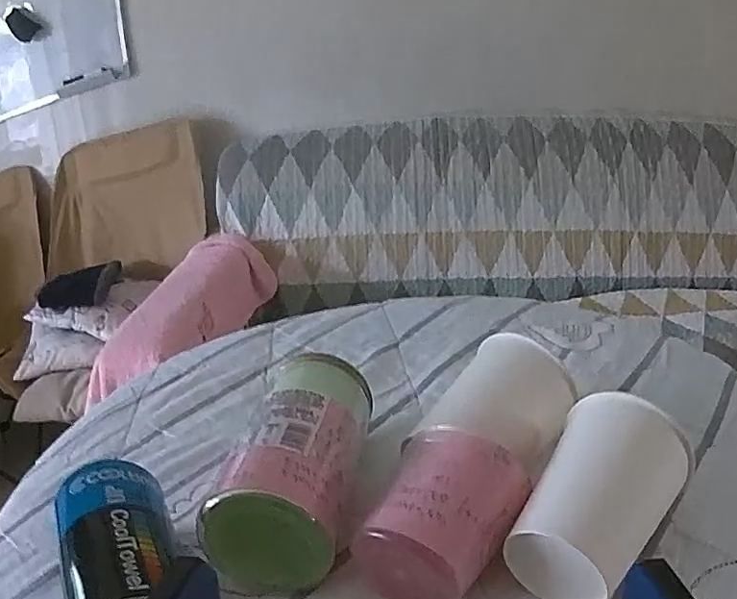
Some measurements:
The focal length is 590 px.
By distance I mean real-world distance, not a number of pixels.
<question>how far between the spot at [84, 144] and the spot at [687, 80]</question>
<answer>170cm</answer>
<question>I need the actual distance from the spot at [440, 540] to the spot at [622, 283], not the on-screen one.</question>
<answer>129cm</answer>
<question>What's the camera depth reading for the spot at [687, 80]?</question>
<answer>140cm</answer>
<question>Looking at this photo, what's the depth of the spot at [140, 147]?</question>
<answer>154cm</answer>
